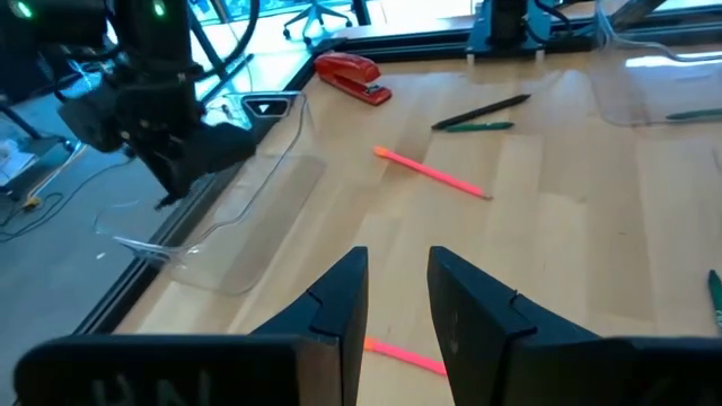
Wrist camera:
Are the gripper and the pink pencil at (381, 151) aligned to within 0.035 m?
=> nope
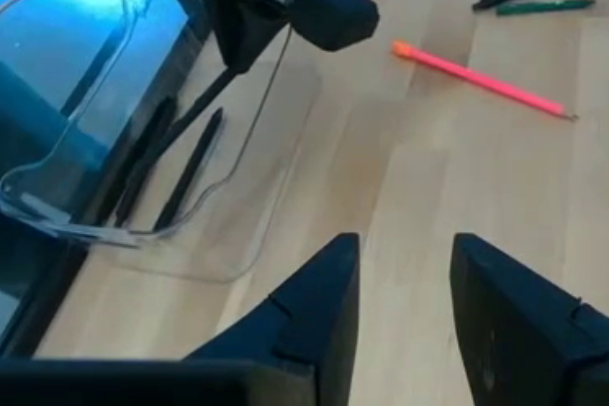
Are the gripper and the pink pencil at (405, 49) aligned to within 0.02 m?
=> nope
